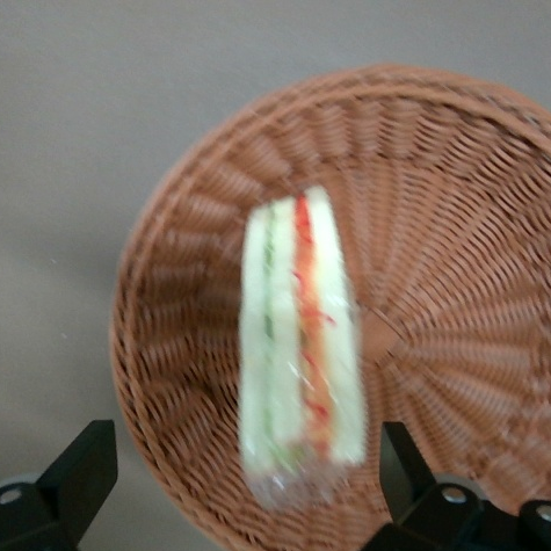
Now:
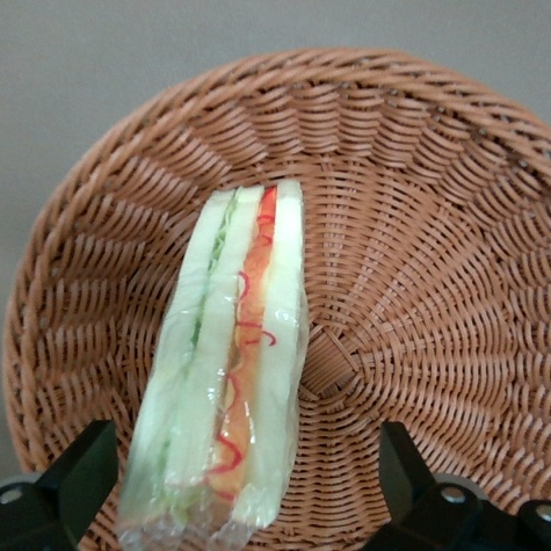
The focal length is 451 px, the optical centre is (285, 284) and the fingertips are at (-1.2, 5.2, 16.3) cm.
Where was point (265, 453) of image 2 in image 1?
[346, 409]
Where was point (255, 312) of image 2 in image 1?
[313, 302]
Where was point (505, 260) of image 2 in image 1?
[515, 216]
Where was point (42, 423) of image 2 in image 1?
[154, 427]
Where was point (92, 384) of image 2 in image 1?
[184, 389]
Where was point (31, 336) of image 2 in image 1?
[134, 357]
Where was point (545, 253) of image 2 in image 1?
[549, 205]
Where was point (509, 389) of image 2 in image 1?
[542, 327]
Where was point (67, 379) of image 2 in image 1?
[165, 388]
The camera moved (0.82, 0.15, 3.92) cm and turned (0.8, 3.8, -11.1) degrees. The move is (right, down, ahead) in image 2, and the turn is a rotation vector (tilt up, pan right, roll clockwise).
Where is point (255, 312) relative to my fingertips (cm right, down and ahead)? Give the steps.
Same point in image 1: (313, 302)
Lens distortion: small
With the camera's turn undone = (313, 302) rotated by (-0.8, -3.8, 11.1) degrees = (279, 310)
Parallax in x = 279 - 255 = 24 px
Pixels from centre = 279 - 285 = -6 px
Depth = (focal length · move right - pixels from centre · move ahead) / parallax = (451 · 0.82 - (-6) · 3.92) / 24 = (369.82 - (-23.52)) / 24 = 393.34 / 24 = 16.4 cm
Right of the camera = (x - centre x) · depth / focal length = (255 - 285) · 16.4 / 451 = -1.1 cm
Down from the camera = (y - centre y) · depth / focal length = (312 - 284) · 16.4 / 451 = 1.0 cm
From the fingertips = (right, down, depth) - fingertips = (-1.1, 1.0, 16.4) - (-1.2, 5.2, 16.3) = (0.1, -4.2, 0.1) cm
Would closing now pinch that exact spot? no
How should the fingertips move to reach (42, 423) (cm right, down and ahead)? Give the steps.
Same point in image 1: (154, 427)
Lens distortion: small
With the camera's turn undone = (154, 427) rotated by (-0.8, -3.8, 11.1) degrees = (94, 406)
Parallax in x = 94 - 42 = 52 px
Pixels from centre = 94 - 285 = -191 px
Depth = (focal length · move right - pixels from centre · move ahead) / parallax = (451 · 0.82 - (-191) · 3.92) / 52 = (369.82 - (-748.72)) / 52 = 1118.54 / 52 = 21.5 cm
Right of the camera = (x - centre x) · depth / focal length = (42 - 285) · 21.5 / 451 = -11.6 cm
Down from the camera = (y - centre y) · depth / focal length = (423 - 284) · 21.5 / 451 = 6.6 cm
From the fingertips = (right, down, depth) - fingertips = (-11.6, 6.6, 21.5) - (-1.2, 5.2, 16.3) = (-10.4, 1.4, 5.2) cm
Would closing now pinch that exact spot? no
